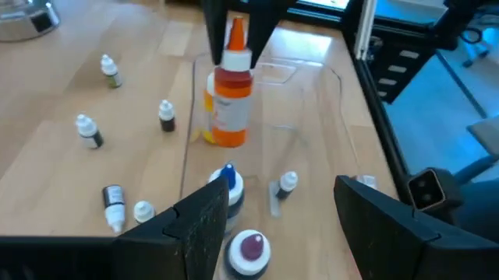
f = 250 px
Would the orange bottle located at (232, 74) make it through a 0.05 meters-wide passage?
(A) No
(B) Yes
B
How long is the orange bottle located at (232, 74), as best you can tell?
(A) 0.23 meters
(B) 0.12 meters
B
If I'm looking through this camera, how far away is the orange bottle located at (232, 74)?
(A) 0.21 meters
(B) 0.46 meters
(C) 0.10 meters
A
